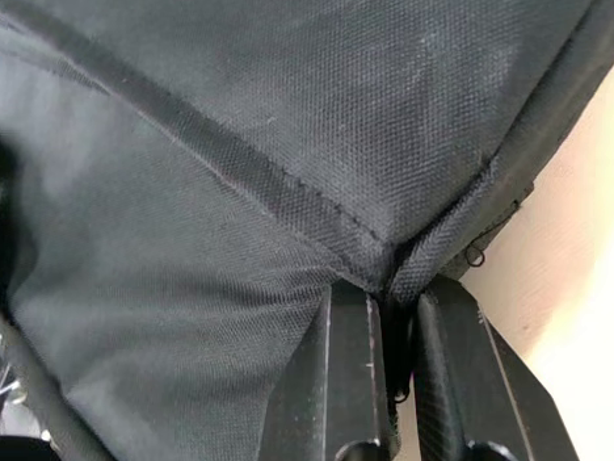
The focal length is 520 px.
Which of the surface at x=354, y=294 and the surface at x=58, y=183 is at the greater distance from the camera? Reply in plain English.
Given the surface at x=354, y=294 and the surface at x=58, y=183, the farther one from the lens is the surface at x=58, y=183.
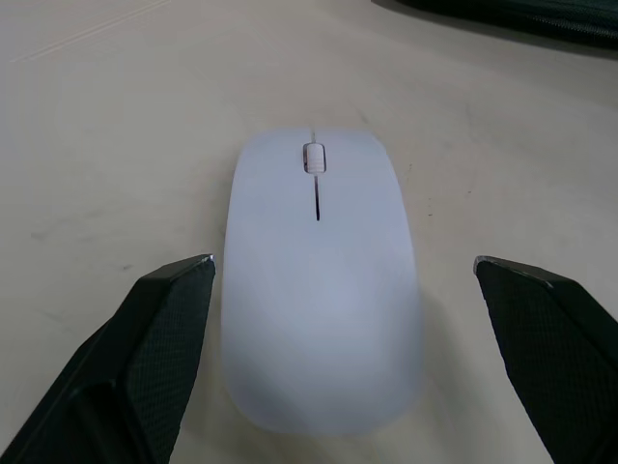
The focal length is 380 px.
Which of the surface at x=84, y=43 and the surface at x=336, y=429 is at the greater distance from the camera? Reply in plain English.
Given the surface at x=84, y=43 and the surface at x=336, y=429, the farther one from the lens is the surface at x=84, y=43.
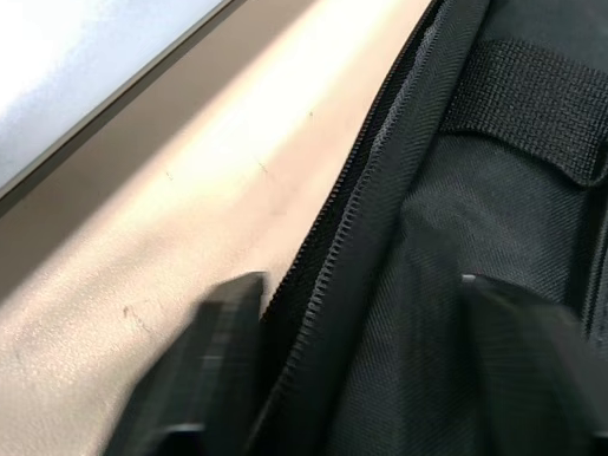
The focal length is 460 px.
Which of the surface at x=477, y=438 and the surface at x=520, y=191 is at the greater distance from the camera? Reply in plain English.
Given the surface at x=477, y=438 and the surface at x=520, y=191, the farther one from the lens is the surface at x=520, y=191.
